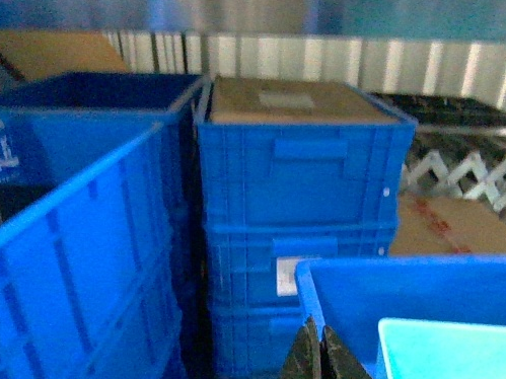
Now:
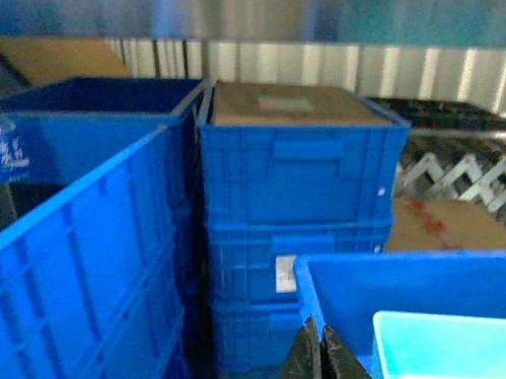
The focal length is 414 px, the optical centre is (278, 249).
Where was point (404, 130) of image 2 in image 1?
[410, 128]
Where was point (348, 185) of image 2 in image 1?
[352, 186]
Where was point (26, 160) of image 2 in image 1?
[16, 160]
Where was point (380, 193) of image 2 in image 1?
[385, 193]
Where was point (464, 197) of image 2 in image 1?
[470, 195]
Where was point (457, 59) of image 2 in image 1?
[462, 54]
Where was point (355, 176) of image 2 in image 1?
[359, 176]
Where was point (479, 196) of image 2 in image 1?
[484, 194]
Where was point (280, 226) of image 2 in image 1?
[281, 228]
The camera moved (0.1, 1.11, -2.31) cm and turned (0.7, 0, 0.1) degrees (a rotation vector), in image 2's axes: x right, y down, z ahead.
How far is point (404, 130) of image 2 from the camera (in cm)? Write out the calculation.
Same point in image 1: (410, 128)
Lens distortion: small
Corrected for the turn = (410, 128) rotated by (-0.7, 0, -0.1) degrees = (409, 133)
Parallax in x = 409 − 404 = 5 px, too small to triangulate
Depth ≈ 61.8 cm
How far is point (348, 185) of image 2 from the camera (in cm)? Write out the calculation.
Same point in image 1: (352, 186)
Lens distortion: small
Corrected for the turn = (352, 186) rotated by (-0.7, 0, -0.1) degrees = (352, 191)
Parallax in y = 191 − 185 = 6 px, too small to triangulate
Depth ≈ 64.8 cm
